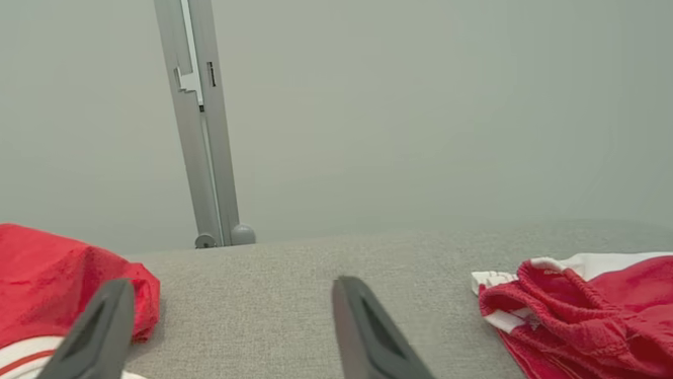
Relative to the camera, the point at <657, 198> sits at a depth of 74.7cm.
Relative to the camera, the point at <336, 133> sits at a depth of 65.7cm.
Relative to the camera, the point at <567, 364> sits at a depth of 29.9cm.
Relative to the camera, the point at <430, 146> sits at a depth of 68.0cm.
